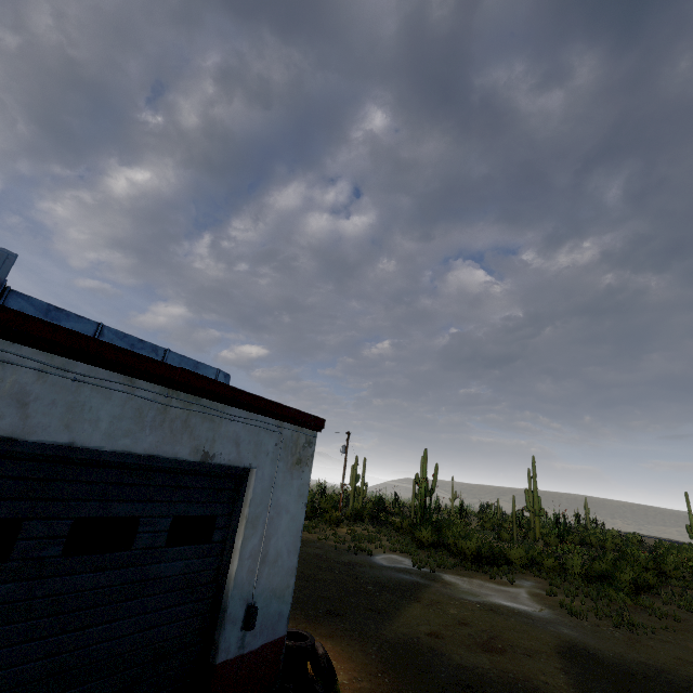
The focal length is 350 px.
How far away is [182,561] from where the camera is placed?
4.35 meters

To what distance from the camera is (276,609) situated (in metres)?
5.36

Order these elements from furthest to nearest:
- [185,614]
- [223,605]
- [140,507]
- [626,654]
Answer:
[626,654]
[223,605]
[185,614]
[140,507]

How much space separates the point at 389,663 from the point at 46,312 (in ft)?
29.9

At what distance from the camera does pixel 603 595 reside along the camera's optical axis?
1703 centimetres

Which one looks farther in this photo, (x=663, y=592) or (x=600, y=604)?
(x=663, y=592)

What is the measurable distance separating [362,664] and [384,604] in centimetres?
480

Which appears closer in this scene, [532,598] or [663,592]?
[532,598]

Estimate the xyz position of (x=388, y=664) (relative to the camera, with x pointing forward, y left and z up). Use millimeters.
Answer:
(7367, -886, -6757)

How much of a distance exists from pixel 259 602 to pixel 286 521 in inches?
43.9

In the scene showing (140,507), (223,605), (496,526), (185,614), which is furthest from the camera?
(496,526)

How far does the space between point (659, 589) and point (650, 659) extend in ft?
47.7

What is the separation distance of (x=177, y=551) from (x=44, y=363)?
2715mm

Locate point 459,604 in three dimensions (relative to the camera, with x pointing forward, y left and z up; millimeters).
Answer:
(12477, -4074, -9299)

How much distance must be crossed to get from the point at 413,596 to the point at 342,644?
6.18m

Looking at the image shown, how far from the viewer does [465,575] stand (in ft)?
59.8

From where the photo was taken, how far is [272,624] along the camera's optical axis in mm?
5266

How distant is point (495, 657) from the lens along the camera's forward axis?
27.6 feet

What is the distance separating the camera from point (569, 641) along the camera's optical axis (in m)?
10.1

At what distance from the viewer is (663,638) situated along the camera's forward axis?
1211 cm

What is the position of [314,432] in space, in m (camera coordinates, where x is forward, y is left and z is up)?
(6.53, 0.60, -1.62)

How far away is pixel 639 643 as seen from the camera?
11.1 m

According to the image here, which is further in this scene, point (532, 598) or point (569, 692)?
point (532, 598)
